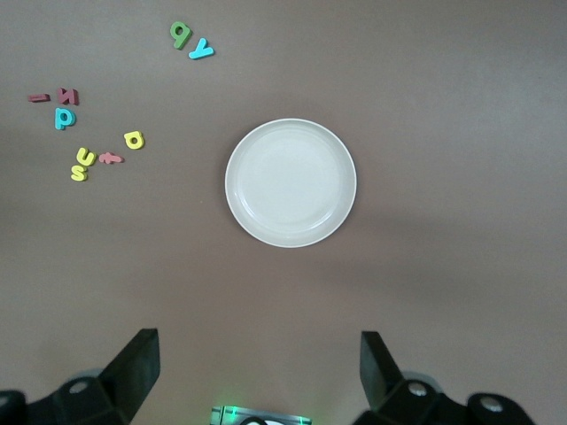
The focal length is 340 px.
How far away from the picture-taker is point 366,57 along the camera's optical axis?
494 millimetres

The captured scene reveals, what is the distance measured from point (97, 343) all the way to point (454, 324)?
647mm

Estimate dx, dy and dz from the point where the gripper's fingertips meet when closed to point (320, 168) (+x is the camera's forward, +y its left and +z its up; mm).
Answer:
(366, -64, 130)

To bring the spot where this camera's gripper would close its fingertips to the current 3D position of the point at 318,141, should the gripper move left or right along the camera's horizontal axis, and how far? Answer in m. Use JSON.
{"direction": "right", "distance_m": 0.060}

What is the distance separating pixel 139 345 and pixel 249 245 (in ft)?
1.446

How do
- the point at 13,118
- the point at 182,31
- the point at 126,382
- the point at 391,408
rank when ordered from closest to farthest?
the point at 391,408, the point at 126,382, the point at 182,31, the point at 13,118

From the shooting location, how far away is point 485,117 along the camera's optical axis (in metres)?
0.516

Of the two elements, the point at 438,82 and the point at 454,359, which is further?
the point at 454,359

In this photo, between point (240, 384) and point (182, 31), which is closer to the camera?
point (182, 31)

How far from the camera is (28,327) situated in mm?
614

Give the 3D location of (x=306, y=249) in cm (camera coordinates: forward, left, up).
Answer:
(57.3, -3.5, -5.9)

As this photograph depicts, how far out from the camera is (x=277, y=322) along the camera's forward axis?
2.004ft

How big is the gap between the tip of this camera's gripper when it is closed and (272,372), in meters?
0.532

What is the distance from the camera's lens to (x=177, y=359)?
2.079 ft

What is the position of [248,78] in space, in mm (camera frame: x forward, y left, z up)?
(501, 54, 199)

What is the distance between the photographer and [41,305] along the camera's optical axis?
1.976 ft

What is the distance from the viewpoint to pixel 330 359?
0.631 metres

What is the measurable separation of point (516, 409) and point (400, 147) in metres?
0.474

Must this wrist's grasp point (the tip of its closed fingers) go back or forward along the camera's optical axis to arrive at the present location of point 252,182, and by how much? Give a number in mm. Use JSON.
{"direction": "forward", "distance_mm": 371}

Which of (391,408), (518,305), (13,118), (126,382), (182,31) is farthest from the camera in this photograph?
(518,305)

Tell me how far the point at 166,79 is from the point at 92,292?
0.386 m

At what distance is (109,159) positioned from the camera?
0.526m

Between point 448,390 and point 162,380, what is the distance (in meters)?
0.545

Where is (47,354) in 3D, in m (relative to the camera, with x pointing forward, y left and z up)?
(0.630, 0.442, -0.261)

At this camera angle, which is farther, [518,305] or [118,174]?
[518,305]

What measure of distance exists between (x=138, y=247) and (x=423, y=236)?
474 millimetres

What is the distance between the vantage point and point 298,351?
2.056ft
